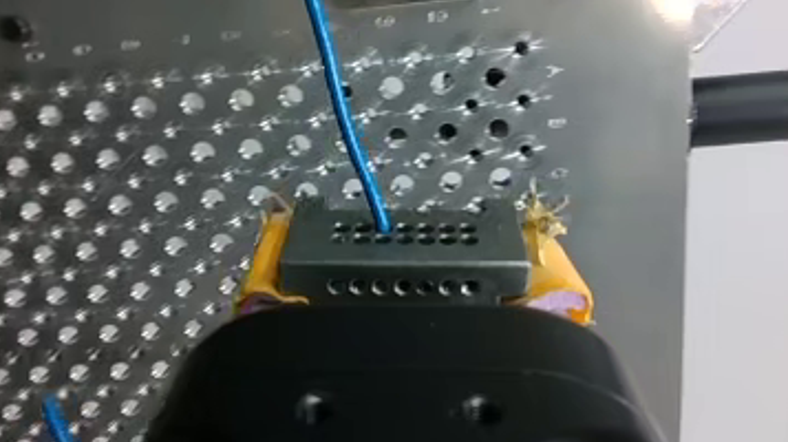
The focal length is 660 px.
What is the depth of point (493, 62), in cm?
27.4
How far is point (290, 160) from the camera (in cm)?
27.5
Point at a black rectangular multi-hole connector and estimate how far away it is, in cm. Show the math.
Position in the image: (446, 259)
Endpoints: (283, 251), (526, 251)
Size in the image = 526 - 283 = 243 px
Real size: about 4.2 cm
Distance = focal length * real size / size in the image = 660 * 4.2 / 243 = 11.4 cm
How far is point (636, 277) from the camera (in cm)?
30.0
